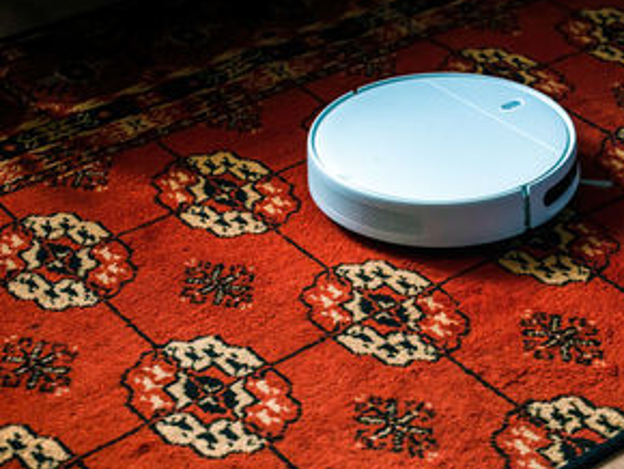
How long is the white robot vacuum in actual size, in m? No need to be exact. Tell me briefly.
I'd put the white robot vacuum at 0.3 m.
